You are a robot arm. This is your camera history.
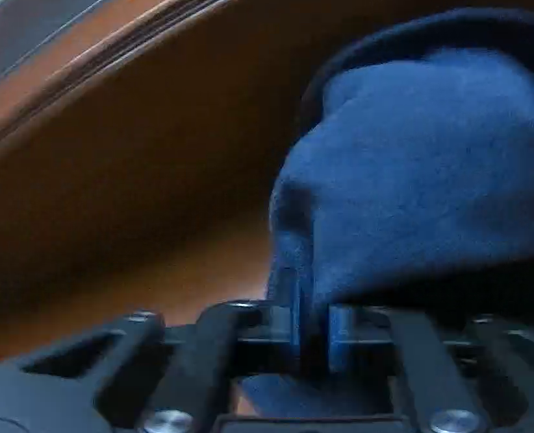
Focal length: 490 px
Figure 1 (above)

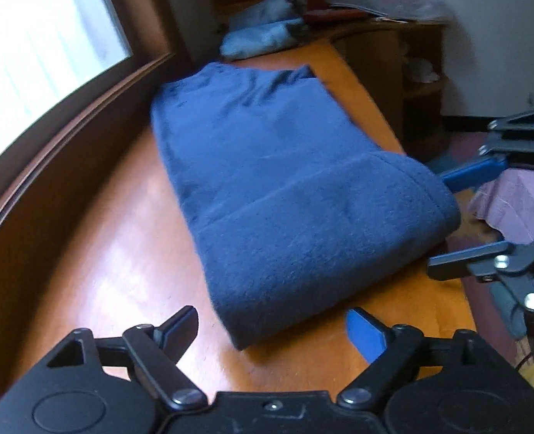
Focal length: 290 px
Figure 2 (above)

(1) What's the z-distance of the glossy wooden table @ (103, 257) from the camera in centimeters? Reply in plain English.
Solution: Along the camera's viewing axis, the glossy wooden table @ (103, 257) is 27.7 cm out.
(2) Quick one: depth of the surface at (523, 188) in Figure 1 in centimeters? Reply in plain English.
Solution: The camera sees the surface at (523, 188) in Figure 1 at a depth of 11.3 cm.
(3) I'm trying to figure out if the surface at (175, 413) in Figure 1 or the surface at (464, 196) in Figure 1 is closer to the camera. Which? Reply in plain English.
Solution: Comparing the surface at (175, 413) in Figure 1 and the surface at (464, 196) in Figure 1, the smaller distance from the camera belongs to the surface at (175, 413) in Figure 1.
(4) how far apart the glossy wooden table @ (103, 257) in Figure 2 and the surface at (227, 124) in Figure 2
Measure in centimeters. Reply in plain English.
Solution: As the crow flies, the glossy wooden table @ (103, 257) in Figure 2 to the surface at (227, 124) in Figure 2 is 24.4 cm.
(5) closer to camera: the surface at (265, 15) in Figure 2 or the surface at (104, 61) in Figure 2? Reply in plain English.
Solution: Of the surface at (104, 61) in Figure 2 and the surface at (265, 15) in Figure 2, the one nearer the lens is the surface at (104, 61) in Figure 2.
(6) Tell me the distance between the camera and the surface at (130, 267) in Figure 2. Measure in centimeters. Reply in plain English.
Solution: From the lens, the surface at (130, 267) in Figure 2 is about 25.3 cm away.
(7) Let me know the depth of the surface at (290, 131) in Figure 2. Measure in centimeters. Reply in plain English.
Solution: The range from the camera to the surface at (290, 131) in Figure 2 is 33.4 cm.
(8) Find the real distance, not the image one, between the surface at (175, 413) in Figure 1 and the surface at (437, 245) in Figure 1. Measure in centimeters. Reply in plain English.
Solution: The direct distance between the surface at (175, 413) in Figure 1 and the surface at (437, 245) in Figure 1 works out to 7.7 cm.
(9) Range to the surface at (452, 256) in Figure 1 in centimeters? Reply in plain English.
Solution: Seen from the camera, the surface at (452, 256) in Figure 1 lies at a depth of 11.5 cm.
